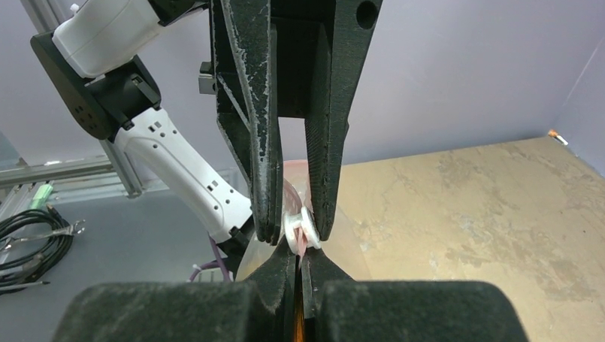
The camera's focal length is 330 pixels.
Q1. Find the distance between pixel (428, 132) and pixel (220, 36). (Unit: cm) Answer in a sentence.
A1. Pixel (220, 36) lies at a distance from pixel (428, 132) of about 72.8 cm.

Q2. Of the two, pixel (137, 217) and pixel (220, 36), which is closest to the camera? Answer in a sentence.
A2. Of pixel (137, 217) and pixel (220, 36), the camera is closer to pixel (220, 36).

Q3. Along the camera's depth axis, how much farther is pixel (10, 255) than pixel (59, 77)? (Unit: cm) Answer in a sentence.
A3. The extra depth of pixel (10, 255) over pixel (59, 77) is 25.0 cm.

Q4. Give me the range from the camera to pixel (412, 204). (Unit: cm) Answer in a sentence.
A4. The camera is separated from pixel (412, 204) by 66.5 cm.

